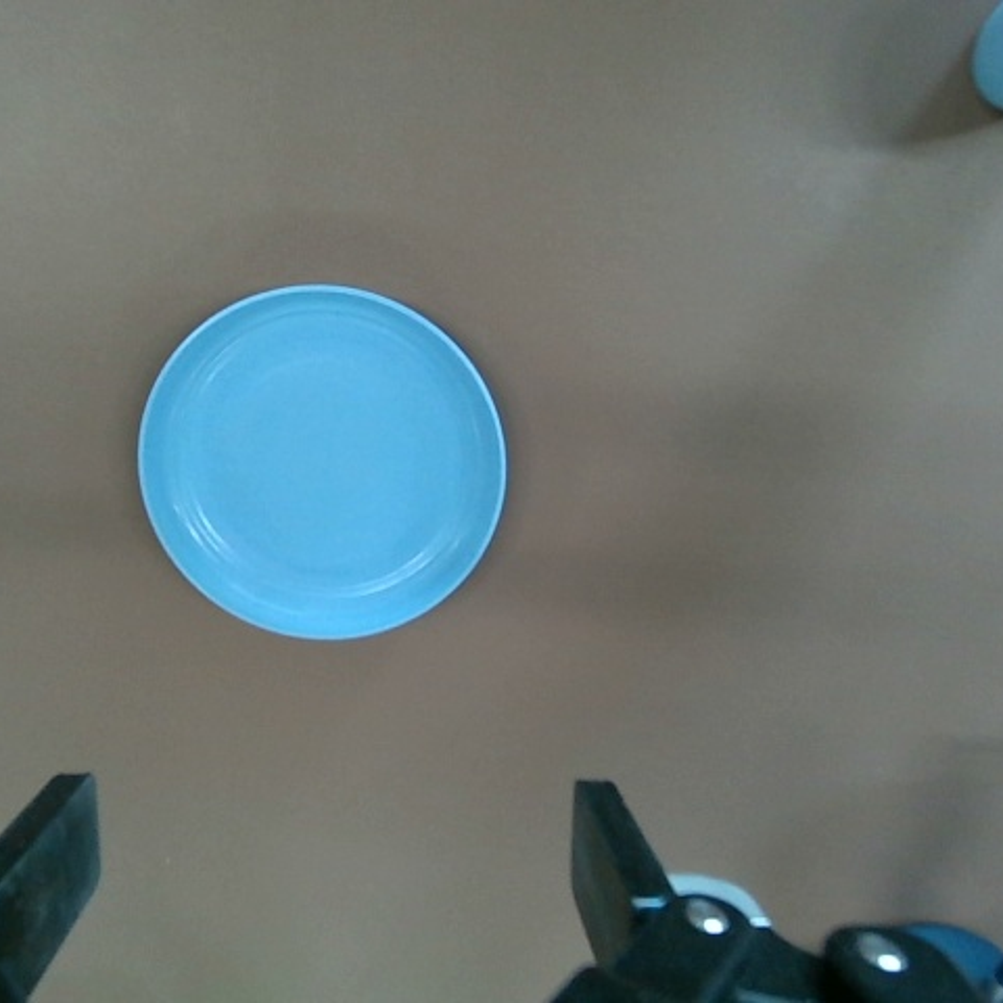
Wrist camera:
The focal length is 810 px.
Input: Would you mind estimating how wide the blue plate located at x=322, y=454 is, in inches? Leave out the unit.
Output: 7.9
